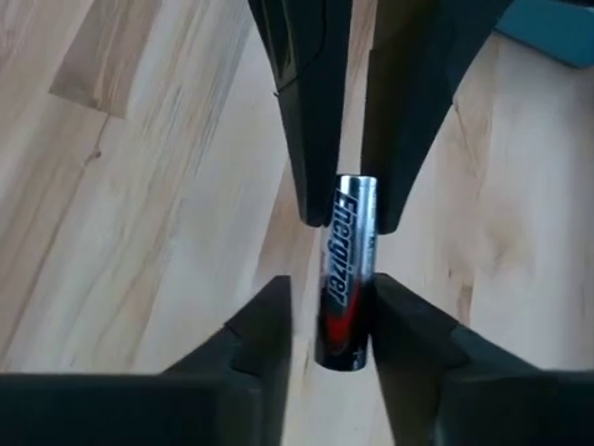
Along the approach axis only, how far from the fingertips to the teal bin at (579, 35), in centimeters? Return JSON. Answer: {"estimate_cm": 20.6}
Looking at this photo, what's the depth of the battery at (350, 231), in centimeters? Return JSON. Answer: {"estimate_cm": 9.5}
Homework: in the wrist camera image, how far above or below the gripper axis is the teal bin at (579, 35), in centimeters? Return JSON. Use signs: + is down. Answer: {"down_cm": -8.3}
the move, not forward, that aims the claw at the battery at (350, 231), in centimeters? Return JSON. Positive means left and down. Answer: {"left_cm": -0.5, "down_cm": -2.1}
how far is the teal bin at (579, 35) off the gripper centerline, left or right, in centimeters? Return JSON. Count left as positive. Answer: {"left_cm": -19.1}
